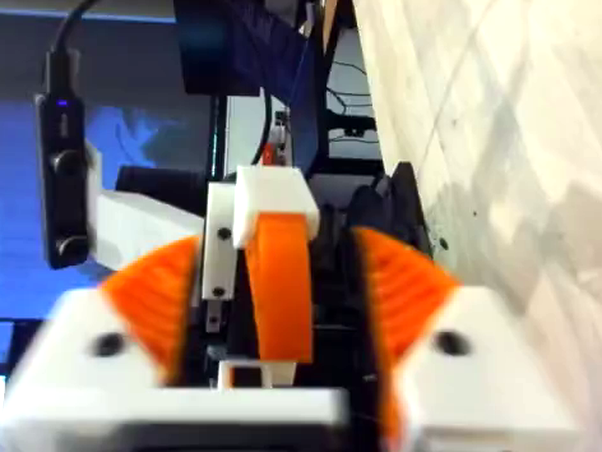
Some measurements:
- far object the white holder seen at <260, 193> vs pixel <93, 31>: Pixel <93, 31>
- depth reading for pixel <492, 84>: 33.7 cm
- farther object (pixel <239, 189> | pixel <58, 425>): Pixel <239, 189>
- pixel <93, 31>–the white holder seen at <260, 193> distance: 310.9 cm
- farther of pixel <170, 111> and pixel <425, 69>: Pixel <170, 111>
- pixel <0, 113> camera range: 250.3 cm
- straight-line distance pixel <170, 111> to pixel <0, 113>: 98.1 cm
